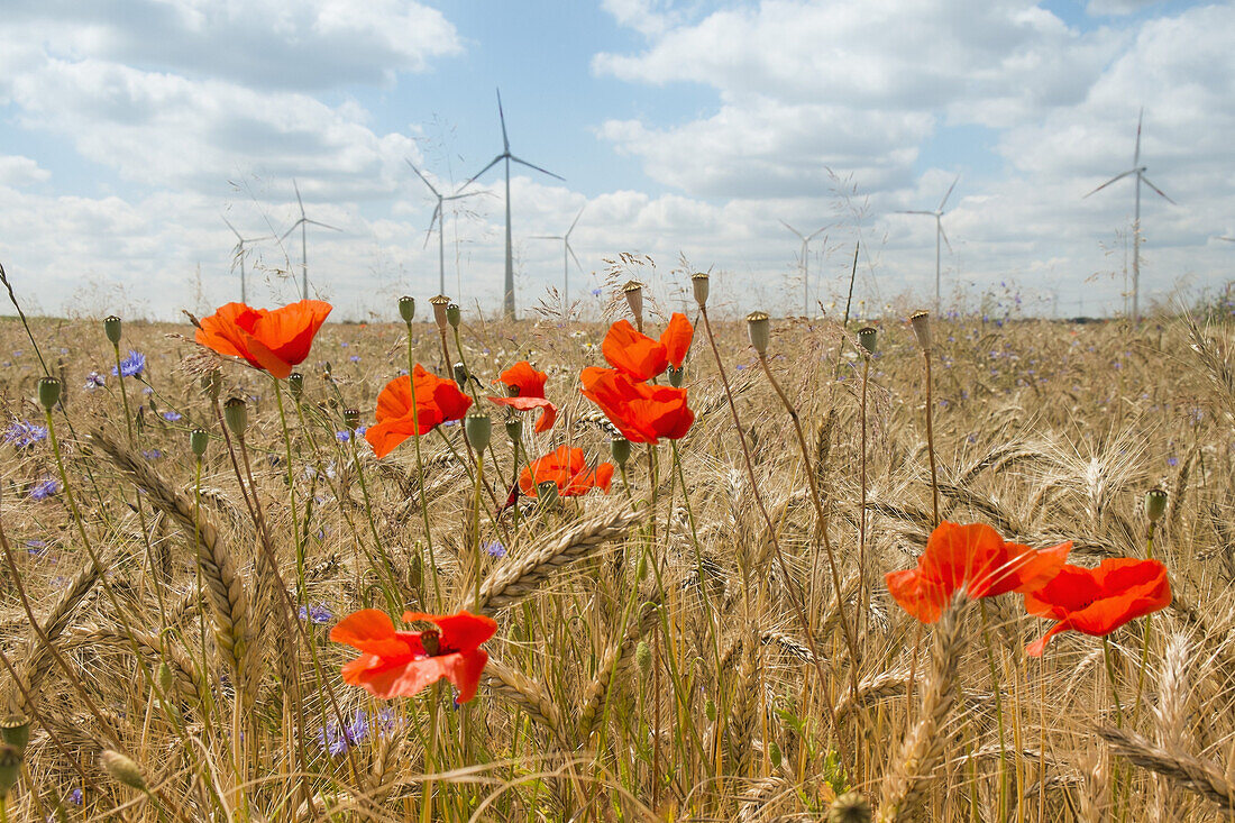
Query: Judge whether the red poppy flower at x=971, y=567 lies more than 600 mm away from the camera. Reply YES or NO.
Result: NO
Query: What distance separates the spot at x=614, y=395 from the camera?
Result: 430 mm
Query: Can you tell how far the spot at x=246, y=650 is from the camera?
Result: 422 mm
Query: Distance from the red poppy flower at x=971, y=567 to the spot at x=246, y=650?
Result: 311 mm
